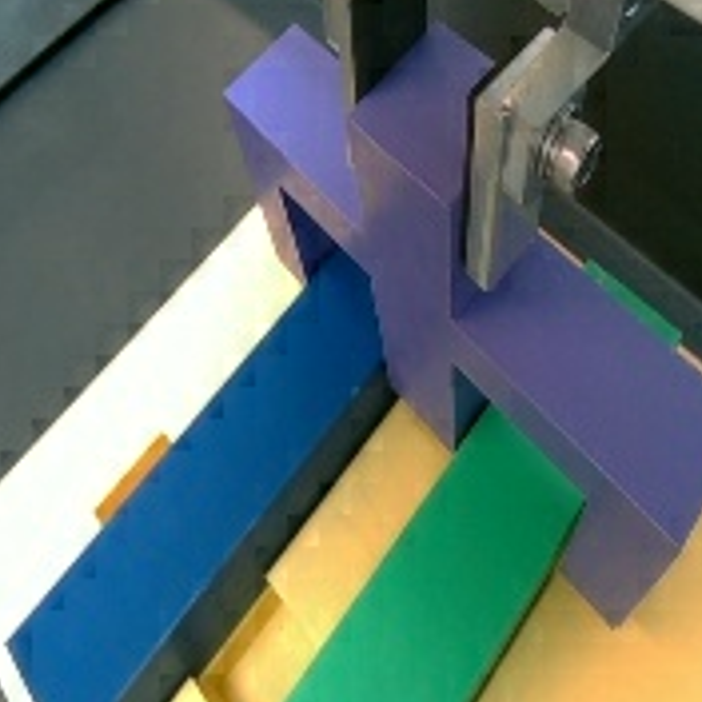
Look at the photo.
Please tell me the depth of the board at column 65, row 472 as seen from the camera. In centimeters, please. 24.8 centimetres
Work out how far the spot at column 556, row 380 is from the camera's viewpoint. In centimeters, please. 14.7 centimetres
